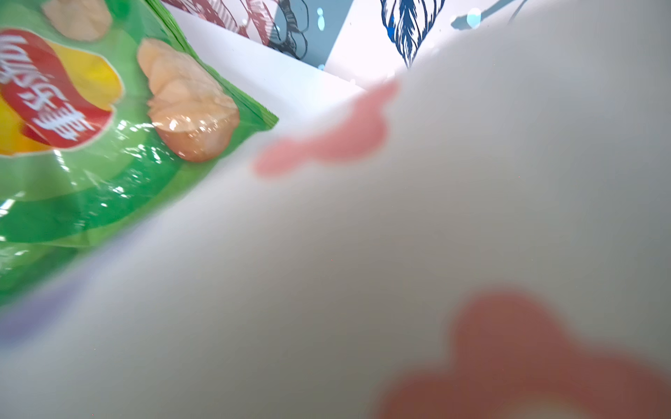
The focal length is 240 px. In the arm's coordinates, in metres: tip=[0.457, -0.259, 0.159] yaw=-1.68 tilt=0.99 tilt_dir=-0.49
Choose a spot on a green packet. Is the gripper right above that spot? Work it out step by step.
Green packet: at (122, 118)
Going straight down, the gripper lands at: (249, 328)
Offset right in the picture ≈ -0.103 m
Offset up in the picture ≈ 0.101 m
Picture right, in the arm's axes = (cos(yaw), sin(yaw)) = (cos(-1.68), sin(-1.68)) = (-0.109, -0.994)
Picture up, in the arm's axes = (-sin(yaw), cos(yaw)) = (0.994, -0.109)
Move = offset right * picture right + offset up * picture up = -0.103 * (-0.109, -0.994) + 0.101 * (0.994, -0.109) = (0.112, 0.091) m
Target = tip + move = (0.457, -0.259) + (0.112, 0.091) = (0.569, -0.168) m
Distance to move = sqrt(0.112^2 + 0.091^2) = 0.144 m
Lined up (within 0.02 m)? 0.144 >= 0.02, so no
